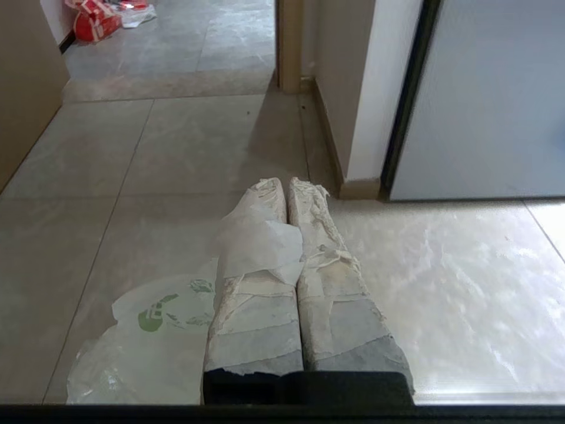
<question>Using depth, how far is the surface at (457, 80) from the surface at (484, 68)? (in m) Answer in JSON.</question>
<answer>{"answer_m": 0.05}</answer>
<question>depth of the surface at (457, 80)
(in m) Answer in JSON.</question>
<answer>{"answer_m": 0.87}</answer>
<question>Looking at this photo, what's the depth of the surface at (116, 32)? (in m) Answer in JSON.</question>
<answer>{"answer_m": 2.11}</answer>
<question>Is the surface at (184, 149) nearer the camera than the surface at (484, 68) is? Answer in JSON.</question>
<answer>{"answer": false}</answer>
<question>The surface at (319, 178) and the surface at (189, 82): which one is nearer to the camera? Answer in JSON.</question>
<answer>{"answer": "surface at (319, 178)"}</answer>
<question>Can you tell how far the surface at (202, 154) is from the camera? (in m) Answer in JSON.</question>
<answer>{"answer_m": 1.31}</answer>
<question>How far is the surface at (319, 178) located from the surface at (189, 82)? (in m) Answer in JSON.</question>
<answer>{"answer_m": 0.85}</answer>
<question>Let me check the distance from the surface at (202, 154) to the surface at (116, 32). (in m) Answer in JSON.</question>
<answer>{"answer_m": 1.34}</answer>
